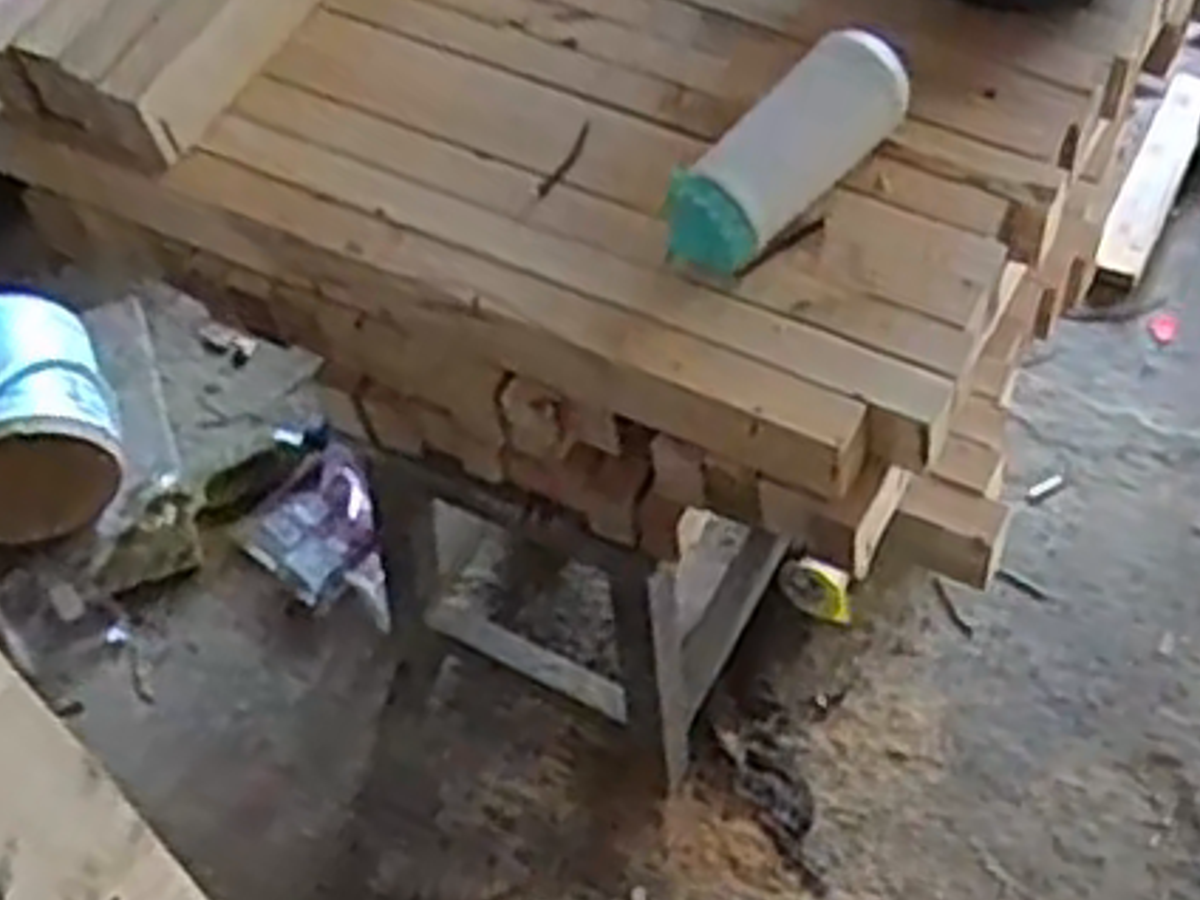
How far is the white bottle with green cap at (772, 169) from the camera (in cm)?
101.0
